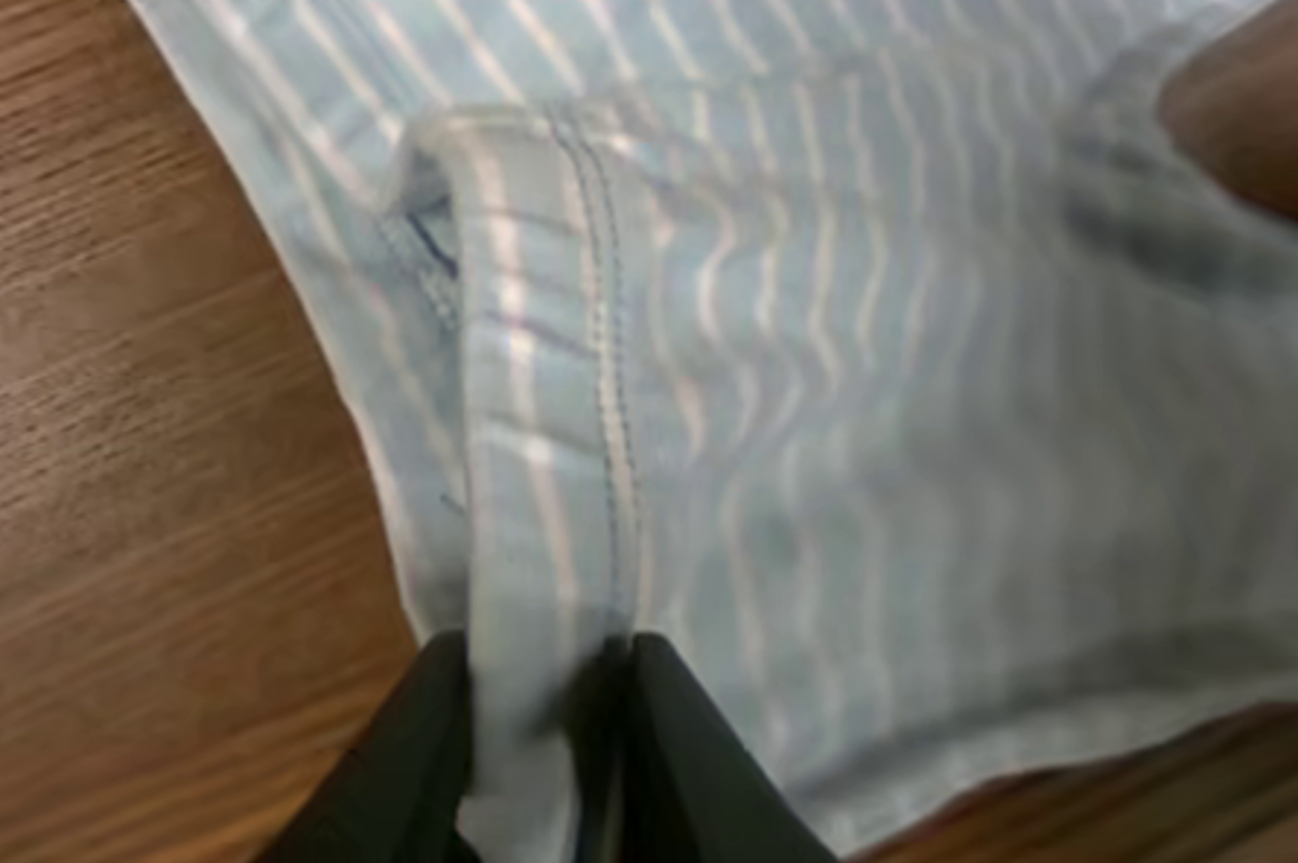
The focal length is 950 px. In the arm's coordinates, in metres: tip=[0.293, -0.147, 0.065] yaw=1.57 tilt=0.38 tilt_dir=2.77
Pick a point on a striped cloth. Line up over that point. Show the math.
Striped cloth: pixel (859, 389)
Going straight down, the gripper lands at: (493, 485)
Gap right in the image: about 0.068 m
Gap up in the image: about 0.017 m
Image right, in the arm's axes = (cos(yaw), sin(yaw)) = (cos(1.57), sin(1.57)) = (0.001, 1.000)
Image up, in the arm's axes = (-sin(yaw), cos(yaw)) = (-1.000, 0.001)
Move = gap right * image right + gap up * image up = 0.068 * (0.001, 1.000) + 0.017 * (-1.000, 0.001) = (-0.017, 0.068) m
New position = tip + move = (0.293, -0.147) + (-0.017, 0.068) = (0.276, -0.079) m
Length of the move = sqrt((-0.017)^2 + 0.068^2) = 0.070 m
Lined up already (within 0.02 m)? 0.070 >= 0.02, so no
